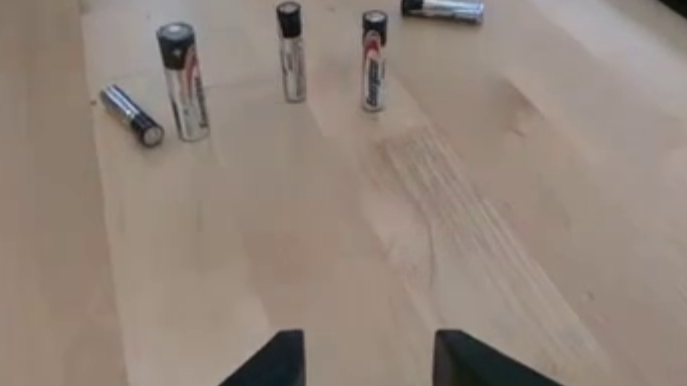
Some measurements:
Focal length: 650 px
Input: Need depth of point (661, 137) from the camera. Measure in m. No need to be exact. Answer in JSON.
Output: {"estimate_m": 0.27}
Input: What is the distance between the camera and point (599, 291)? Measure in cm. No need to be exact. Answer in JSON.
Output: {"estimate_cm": 21}
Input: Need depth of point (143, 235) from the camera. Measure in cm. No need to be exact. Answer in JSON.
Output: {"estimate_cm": 23}
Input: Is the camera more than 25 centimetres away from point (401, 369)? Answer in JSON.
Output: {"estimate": false}
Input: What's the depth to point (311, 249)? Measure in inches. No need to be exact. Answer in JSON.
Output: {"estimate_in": 9}
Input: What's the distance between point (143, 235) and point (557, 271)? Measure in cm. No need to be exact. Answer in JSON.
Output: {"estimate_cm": 15}
